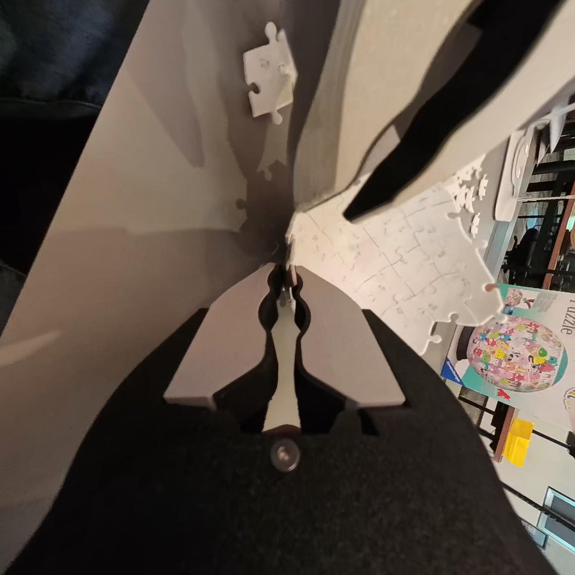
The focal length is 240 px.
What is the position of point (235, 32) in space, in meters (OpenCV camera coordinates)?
(-0.025, -0.122, 0.115)

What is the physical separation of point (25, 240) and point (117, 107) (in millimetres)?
65

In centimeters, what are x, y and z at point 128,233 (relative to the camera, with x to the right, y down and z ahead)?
(-6.9, -2.3, 10.4)

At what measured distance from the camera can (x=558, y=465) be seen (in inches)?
135.96

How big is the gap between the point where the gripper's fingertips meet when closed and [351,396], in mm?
90

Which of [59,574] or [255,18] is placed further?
[255,18]

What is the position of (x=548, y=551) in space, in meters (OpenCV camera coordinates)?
(3.523, 3.563, 3.256)

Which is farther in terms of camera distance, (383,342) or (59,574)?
(383,342)

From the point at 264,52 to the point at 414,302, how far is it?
0.175 m

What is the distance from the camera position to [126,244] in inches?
4.11

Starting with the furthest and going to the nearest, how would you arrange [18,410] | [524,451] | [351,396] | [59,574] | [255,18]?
[524,451] > [255,18] > [18,410] > [351,396] > [59,574]

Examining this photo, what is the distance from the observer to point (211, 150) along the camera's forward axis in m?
0.119

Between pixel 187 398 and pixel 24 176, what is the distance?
0.127m

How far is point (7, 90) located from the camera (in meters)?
0.121

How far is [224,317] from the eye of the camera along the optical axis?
89 mm

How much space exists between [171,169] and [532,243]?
2.946 meters

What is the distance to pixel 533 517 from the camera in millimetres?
2356

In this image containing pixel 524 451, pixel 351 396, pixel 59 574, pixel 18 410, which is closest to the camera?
pixel 59 574

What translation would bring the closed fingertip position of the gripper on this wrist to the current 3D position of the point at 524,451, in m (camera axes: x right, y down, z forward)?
(1.649, 1.150, 1.537)

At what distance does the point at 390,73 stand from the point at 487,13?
45 millimetres

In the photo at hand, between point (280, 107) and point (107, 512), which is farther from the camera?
point (280, 107)

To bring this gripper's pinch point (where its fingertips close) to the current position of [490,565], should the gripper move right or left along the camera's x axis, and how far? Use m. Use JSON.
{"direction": "right", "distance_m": 0.032}

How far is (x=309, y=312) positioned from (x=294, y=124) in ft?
0.198

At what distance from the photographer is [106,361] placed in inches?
4.26

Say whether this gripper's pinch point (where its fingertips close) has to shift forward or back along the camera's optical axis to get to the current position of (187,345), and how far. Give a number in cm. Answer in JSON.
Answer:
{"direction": "back", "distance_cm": 6.5}

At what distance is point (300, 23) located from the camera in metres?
0.059

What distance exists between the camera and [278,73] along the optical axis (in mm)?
130
